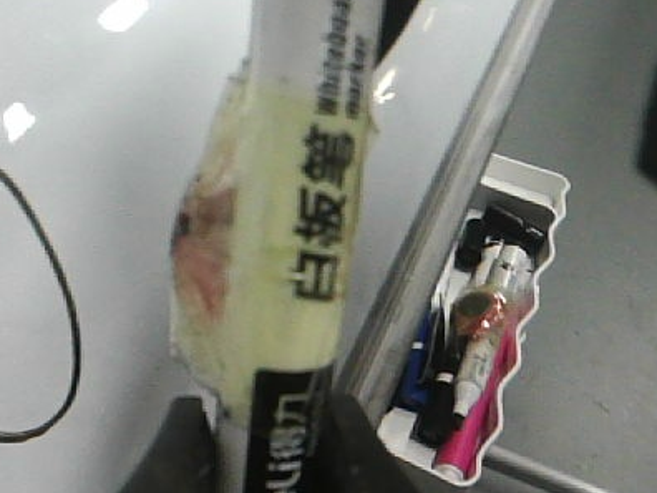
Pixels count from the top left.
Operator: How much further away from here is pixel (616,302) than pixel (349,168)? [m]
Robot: 1.284
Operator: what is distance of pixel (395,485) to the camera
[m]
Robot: 0.091
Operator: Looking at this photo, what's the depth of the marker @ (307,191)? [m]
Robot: 0.082
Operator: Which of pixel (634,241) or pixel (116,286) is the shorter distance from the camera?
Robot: pixel (116,286)
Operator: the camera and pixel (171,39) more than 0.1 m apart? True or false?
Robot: True.
